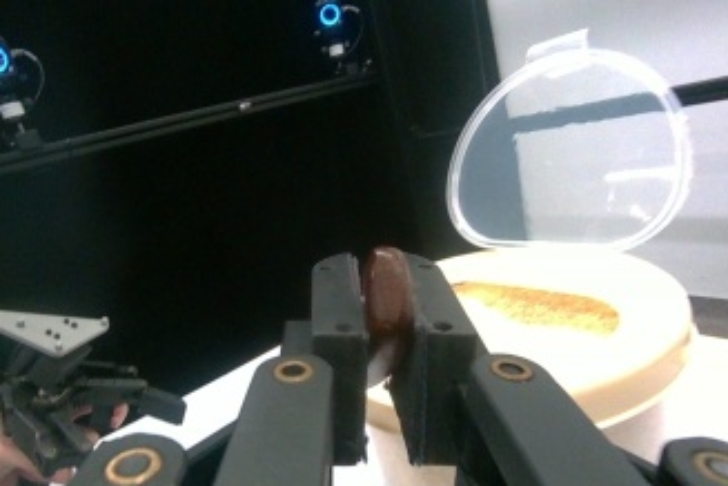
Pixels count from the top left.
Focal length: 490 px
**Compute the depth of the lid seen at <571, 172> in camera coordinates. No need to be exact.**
The depth is 31cm.

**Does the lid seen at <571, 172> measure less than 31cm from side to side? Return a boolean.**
true

